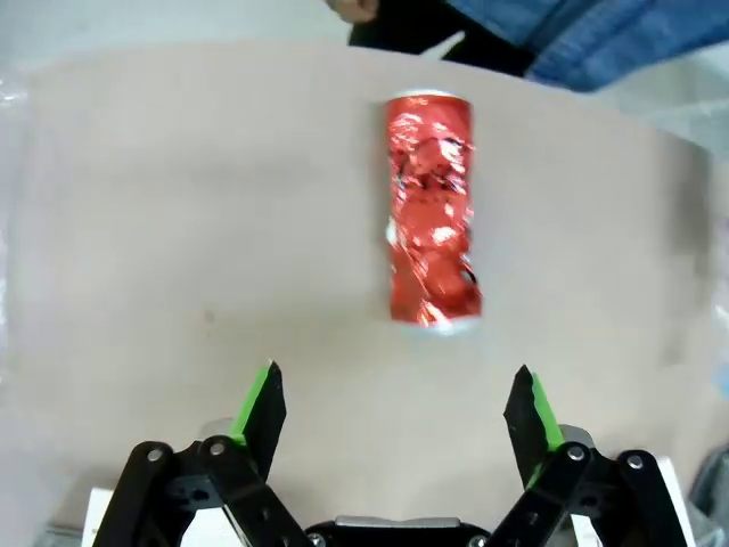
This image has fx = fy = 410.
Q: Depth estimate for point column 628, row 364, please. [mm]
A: 301 millimeters.
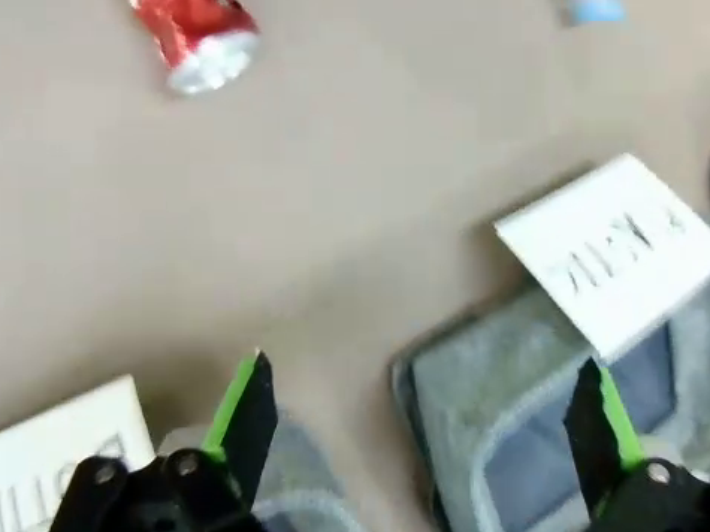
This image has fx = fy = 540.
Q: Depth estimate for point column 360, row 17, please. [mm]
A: 318 millimeters.
